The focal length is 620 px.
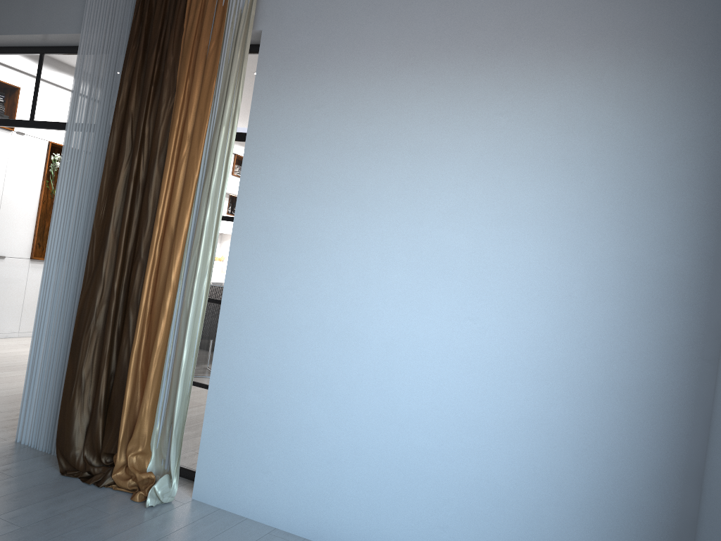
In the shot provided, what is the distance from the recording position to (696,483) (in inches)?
101

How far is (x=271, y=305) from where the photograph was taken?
11.3 feet

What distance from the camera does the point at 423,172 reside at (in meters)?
3.14

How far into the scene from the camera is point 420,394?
10.1 feet

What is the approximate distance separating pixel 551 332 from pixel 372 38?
1.77m

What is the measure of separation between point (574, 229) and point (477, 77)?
88 centimetres

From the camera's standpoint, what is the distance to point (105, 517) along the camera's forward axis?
3154 mm

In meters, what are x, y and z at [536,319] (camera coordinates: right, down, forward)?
(0.81, 0.30, 2.87)

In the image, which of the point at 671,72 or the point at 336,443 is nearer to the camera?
the point at 671,72

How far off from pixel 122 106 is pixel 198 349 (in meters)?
1.55

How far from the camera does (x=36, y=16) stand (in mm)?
4334

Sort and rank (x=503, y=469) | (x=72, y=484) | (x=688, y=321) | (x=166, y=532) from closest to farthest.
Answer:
(x=688, y=321), (x=503, y=469), (x=166, y=532), (x=72, y=484)

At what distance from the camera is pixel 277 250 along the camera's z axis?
3441mm

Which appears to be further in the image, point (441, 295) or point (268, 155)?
point (268, 155)

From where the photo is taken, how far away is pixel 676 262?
2.67m

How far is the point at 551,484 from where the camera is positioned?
280 centimetres

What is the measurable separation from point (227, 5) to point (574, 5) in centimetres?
193

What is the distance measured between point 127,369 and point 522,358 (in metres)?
2.24

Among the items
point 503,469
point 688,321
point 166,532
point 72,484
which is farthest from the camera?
point 72,484

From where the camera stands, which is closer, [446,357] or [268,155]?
[446,357]

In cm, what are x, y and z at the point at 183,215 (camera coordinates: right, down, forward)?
(-101, -22, 355)

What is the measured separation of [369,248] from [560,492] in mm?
1449

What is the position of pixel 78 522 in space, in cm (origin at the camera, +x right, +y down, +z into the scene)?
(-138, 131, 306)
